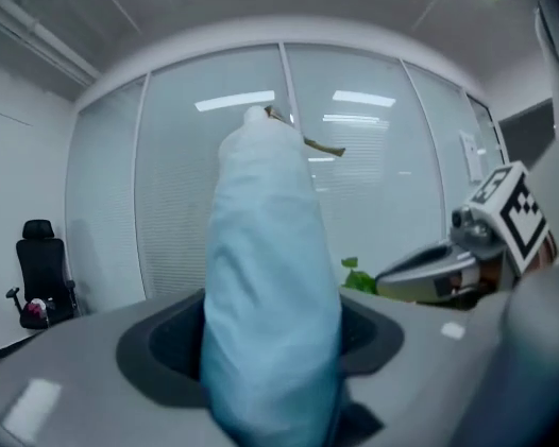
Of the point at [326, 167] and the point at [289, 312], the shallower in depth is the point at [289, 312].
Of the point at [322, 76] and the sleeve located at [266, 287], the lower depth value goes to the sleeve located at [266, 287].
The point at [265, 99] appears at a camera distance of 82 centimetres.
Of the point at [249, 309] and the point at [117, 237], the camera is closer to the point at [249, 309].
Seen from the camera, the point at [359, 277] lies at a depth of 48 centimetres.
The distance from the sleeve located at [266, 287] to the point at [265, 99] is 109 centimetres.
